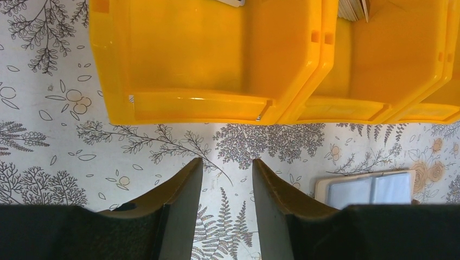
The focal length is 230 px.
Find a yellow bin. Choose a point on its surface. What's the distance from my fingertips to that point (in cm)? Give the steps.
Where the fingertips would meet: at (227, 161), depth ≈ 14.9 cm
Yellow bin: at (203, 60), depth ≈ 19.2 cm
Forward = object depth − fingertip depth = 19.2 − 14.9 = 4.3 cm
Right of the fingertips ≈ -2.1 cm
Down from the fingertips ≈ -7.8 cm
Distance = √(forward² + right² + down²) = √(4.3² + (-2.1)² + (-7.8)²) = 9.2 cm
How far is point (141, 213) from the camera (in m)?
0.06
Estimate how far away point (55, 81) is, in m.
0.16
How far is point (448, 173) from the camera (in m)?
0.33
